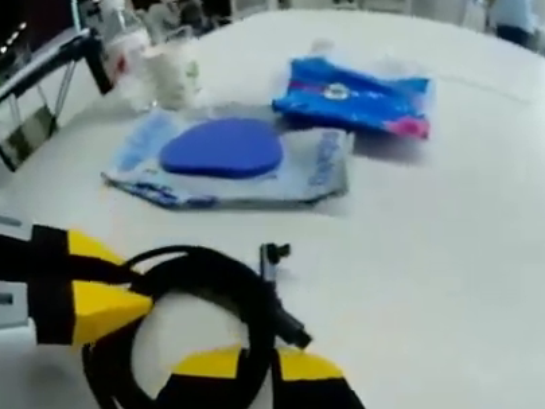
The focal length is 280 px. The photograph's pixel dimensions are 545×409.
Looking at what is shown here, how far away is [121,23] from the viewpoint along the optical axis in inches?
10.61

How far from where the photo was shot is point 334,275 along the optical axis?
15.0 centimetres

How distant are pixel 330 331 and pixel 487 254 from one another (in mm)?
113

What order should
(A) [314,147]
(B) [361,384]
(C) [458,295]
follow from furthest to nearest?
(A) [314,147] → (C) [458,295] → (B) [361,384]

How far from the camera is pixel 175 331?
5.40 inches

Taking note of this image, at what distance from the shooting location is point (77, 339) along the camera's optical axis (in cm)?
9.2

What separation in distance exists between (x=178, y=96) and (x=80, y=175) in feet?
0.490

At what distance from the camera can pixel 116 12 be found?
26.1 centimetres

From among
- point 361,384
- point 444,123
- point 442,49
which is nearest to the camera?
point 361,384

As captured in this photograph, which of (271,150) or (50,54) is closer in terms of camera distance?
(271,150)

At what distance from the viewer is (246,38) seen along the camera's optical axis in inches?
22.69

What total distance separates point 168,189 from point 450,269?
8.09 inches

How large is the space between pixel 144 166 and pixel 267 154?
0.377 ft

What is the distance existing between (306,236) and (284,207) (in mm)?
28

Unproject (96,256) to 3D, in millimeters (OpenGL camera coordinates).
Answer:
(-93, -27, -129)

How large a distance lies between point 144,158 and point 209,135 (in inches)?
2.66

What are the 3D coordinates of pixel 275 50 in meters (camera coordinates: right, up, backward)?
(0.009, 0.279, -0.463)

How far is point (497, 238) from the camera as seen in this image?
0.146 metres

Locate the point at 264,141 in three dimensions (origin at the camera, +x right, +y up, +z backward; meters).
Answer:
(-0.006, 0.051, -0.227)

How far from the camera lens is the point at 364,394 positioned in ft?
0.340

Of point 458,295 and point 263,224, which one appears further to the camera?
point 263,224

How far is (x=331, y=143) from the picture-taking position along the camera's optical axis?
202 mm

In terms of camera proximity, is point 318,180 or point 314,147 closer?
point 318,180
